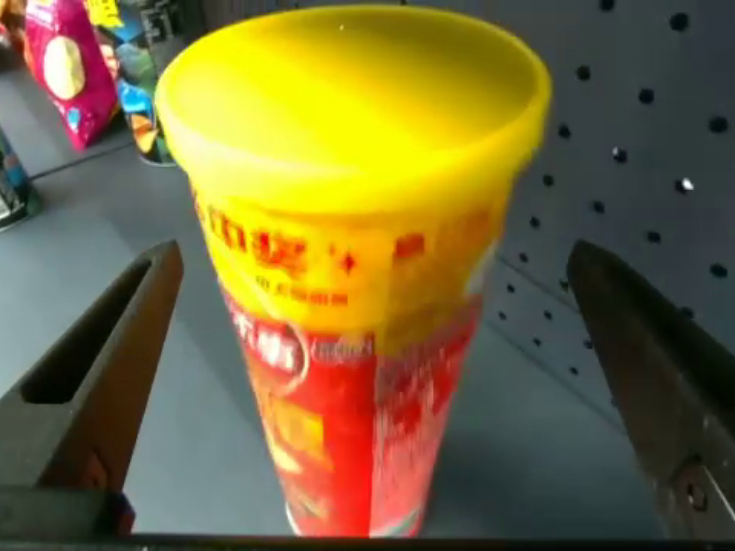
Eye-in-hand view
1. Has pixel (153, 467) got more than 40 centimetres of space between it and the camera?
No
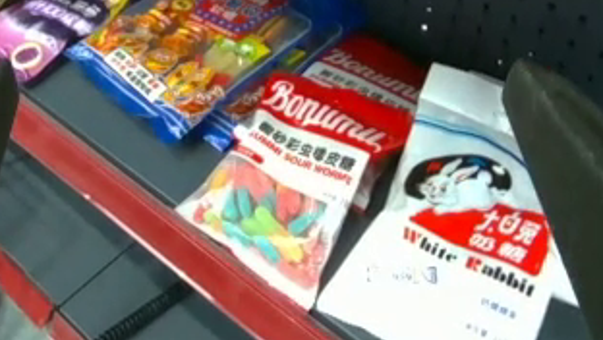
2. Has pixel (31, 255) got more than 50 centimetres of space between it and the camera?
Yes
